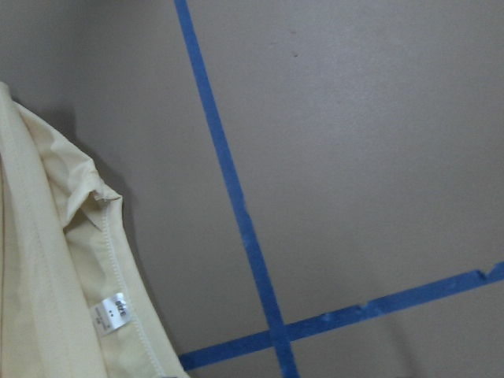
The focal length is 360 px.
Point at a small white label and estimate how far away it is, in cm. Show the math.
Pixel: (111, 314)
Opposite edges: (104, 300), (117, 328)
Size in the image = sqrt((117 - 104)^2 + (328 - 300)^2) = 31 px
Real size: about 2.1 cm
Distance = focal length * real size / size in the image = 360 * 2.1 / 31 = 24.4 cm
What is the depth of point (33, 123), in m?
0.289
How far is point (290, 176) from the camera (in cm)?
25.2
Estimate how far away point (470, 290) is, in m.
0.216
